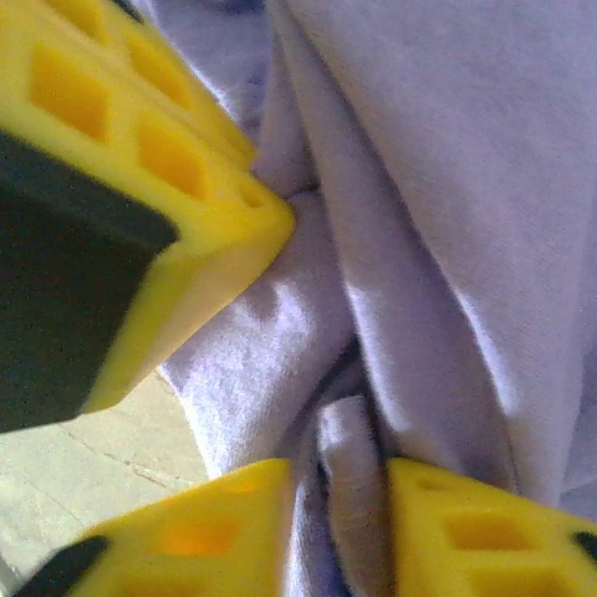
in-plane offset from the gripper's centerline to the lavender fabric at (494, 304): 23 mm right, then 40 mm up
